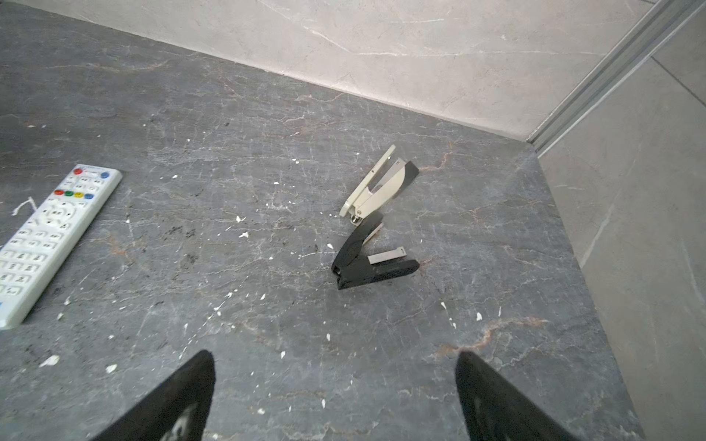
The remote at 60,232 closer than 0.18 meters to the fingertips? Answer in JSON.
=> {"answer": false}
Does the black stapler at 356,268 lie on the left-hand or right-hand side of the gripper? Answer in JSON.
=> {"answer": "right"}
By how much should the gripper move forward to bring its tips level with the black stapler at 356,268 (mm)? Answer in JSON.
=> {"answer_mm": 173}
